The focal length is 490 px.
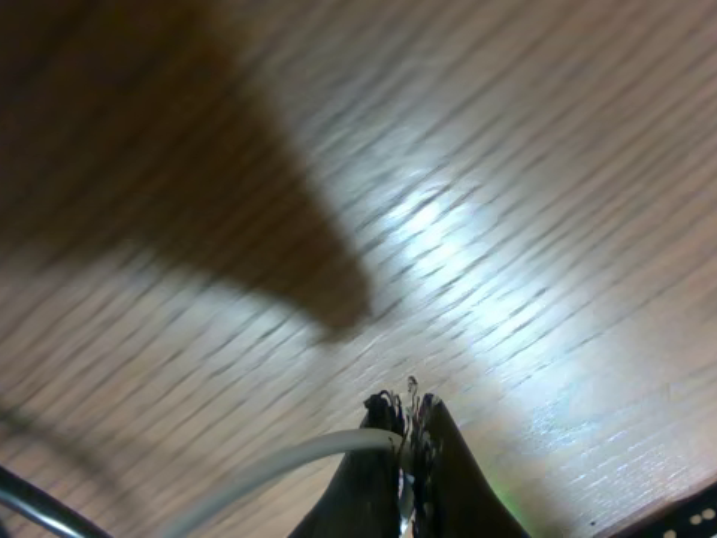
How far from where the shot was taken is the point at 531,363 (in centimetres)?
13.1

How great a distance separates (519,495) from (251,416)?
128mm

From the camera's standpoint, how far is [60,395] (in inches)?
3.74

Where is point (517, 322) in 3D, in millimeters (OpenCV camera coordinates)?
(40, 13, 118)

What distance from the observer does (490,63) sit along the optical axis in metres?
0.075

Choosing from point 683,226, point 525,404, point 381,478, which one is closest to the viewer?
point 381,478

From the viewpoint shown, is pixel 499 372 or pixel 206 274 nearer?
pixel 206 274

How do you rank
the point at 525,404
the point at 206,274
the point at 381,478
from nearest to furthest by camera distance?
1. the point at 381,478
2. the point at 206,274
3. the point at 525,404

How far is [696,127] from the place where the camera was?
0.094m

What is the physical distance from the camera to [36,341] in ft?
0.283

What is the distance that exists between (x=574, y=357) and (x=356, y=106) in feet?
0.331

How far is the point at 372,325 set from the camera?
105 mm

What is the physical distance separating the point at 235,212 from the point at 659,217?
0.094 m

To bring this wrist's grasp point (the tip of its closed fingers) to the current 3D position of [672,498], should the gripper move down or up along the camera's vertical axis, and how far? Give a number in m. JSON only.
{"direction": "down", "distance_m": 0.092}

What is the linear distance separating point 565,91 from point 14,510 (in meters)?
0.132

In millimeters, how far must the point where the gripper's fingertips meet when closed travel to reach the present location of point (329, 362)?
24

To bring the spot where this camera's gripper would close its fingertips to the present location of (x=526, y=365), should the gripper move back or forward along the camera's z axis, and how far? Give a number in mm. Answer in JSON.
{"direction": "forward", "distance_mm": 36}

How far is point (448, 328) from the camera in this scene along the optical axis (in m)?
0.112

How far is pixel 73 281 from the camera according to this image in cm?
8.1

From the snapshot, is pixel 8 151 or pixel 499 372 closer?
pixel 8 151

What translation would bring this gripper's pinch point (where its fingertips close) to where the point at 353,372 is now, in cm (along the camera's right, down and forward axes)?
(-0.9, -1.0, 1.9)

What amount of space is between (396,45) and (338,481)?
0.204 feet

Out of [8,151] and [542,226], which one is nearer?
[8,151]

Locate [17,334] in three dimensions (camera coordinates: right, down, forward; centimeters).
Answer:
(-5.6, 1.1, 8.5)

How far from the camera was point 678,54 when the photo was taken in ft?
0.270

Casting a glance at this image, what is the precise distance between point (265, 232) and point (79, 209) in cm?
2.7

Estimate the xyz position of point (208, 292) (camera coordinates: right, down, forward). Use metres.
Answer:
(-0.027, 0.004, 0.089)
